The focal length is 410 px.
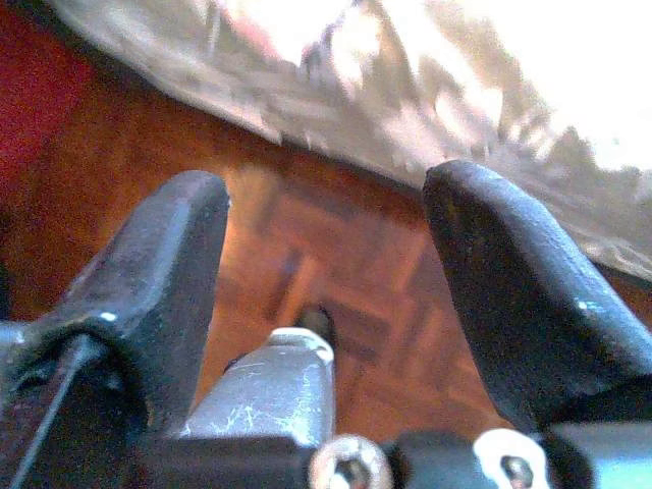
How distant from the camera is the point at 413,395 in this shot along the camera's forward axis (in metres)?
0.686

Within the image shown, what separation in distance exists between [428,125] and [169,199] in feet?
1.055

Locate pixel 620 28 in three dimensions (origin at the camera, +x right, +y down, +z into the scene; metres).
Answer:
(0.208, -0.148, 0.277)

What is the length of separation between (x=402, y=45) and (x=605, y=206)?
246mm

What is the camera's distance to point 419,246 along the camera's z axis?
2.260 ft

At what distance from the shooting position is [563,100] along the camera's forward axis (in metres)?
0.293

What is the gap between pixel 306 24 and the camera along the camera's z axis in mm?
296

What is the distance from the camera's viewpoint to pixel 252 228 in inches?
26.75

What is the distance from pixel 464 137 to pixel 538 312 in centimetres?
32.0

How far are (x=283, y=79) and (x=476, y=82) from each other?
0.167 m

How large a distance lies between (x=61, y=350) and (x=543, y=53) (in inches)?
13.08

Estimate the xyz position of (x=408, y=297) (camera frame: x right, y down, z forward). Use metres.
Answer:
(0.147, 0.096, 0.689)

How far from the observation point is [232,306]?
2.214ft

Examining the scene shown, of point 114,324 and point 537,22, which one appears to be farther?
point 537,22

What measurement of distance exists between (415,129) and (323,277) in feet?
1.190

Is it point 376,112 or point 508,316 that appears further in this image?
point 376,112

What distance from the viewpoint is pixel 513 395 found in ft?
0.223

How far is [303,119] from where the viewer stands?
0.435 metres

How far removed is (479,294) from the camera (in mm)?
75

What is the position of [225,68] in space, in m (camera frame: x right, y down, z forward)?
(-0.090, -0.163, 0.382)

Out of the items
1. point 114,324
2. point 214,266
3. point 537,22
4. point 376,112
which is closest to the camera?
point 114,324

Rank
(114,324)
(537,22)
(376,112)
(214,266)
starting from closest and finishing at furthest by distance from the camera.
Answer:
(114,324)
(214,266)
(537,22)
(376,112)

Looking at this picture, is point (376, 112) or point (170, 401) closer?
point (170, 401)
